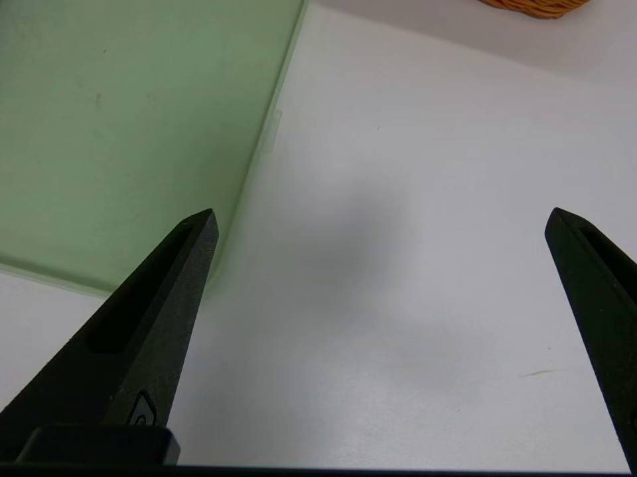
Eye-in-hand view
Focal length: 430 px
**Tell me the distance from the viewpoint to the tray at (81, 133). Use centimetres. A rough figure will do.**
It's 27 centimetres away.

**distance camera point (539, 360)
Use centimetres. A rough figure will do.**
Approximately 25 centimetres.

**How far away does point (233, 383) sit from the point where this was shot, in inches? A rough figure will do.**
Roughly 10 inches.

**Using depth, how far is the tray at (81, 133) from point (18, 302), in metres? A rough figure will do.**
Around 0.11 metres.

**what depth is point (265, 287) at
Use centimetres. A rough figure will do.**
26 centimetres, roughly.

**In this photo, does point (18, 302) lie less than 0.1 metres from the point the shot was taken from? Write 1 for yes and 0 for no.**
0

